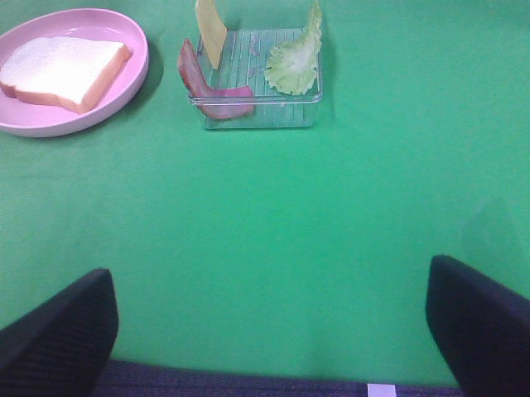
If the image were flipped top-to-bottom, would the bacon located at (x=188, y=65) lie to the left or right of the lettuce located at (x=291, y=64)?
left
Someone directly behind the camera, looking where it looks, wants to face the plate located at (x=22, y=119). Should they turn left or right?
left
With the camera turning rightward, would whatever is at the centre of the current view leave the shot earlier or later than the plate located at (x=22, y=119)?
later
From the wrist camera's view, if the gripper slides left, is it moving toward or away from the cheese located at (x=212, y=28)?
toward
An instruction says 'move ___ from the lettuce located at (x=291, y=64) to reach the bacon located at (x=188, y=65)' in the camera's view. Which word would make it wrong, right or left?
right
